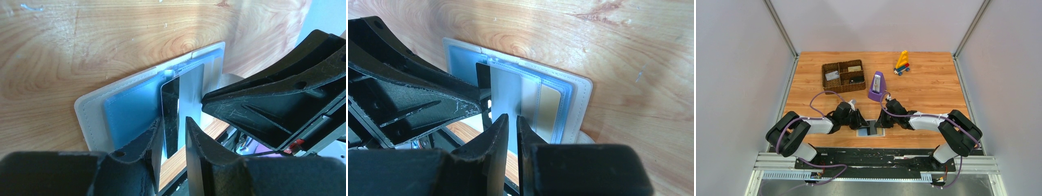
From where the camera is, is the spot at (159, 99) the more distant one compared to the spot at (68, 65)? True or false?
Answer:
True.
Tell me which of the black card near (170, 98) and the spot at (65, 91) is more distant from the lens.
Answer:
The black card near (170, 98).
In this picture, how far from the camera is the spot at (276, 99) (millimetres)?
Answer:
147 millimeters.
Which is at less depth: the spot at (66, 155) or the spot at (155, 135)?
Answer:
The spot at (66, 155).
